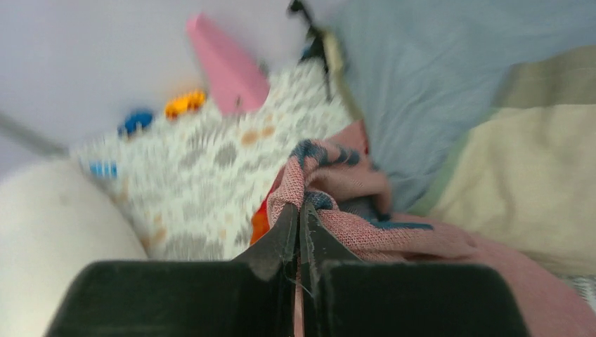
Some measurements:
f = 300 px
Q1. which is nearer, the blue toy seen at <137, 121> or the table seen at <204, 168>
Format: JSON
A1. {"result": "table"}

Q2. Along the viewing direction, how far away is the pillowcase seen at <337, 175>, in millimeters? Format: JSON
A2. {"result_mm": 190}

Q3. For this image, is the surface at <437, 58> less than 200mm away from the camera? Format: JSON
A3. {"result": false}

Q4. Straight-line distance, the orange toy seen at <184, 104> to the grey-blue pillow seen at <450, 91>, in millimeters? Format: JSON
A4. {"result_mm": 591}

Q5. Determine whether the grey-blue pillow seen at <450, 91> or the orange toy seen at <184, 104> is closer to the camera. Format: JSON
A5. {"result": "grey-blue pillow"}

